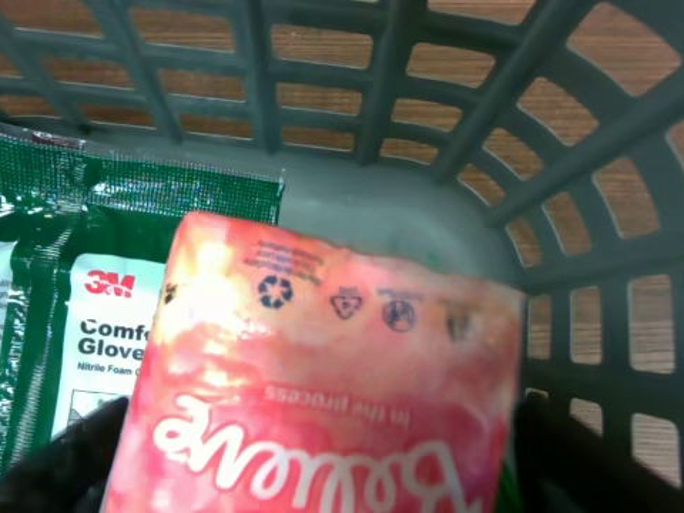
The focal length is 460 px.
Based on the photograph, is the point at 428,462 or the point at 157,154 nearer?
the point at 428,462

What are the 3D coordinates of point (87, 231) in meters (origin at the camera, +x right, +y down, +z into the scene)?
(-0.090, -0.009, 0.161)

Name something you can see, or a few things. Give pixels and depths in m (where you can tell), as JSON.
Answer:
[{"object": "pink packet", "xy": [328, 355], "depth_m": 0.067}, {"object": "dark mesh basket", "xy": [623, 131]}]

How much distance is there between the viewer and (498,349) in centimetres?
7.1

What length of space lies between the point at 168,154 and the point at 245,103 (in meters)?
0.045

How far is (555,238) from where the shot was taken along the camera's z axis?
0.139 metres

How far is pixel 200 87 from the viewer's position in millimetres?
135

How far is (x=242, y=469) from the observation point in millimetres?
63

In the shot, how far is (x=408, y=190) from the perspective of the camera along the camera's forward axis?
0.177m

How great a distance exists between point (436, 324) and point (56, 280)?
0.141 meters

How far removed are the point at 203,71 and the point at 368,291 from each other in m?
0.093

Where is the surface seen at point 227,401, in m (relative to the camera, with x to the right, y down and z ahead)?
(-0.016, 0.020, 0.065)

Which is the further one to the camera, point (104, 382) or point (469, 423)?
point (104, 382)

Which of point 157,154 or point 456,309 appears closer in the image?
point 456,309

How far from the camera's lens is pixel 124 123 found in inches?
6.26

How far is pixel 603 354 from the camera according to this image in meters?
0.122

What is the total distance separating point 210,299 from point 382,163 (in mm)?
116

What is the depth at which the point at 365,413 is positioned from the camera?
0.066 metres
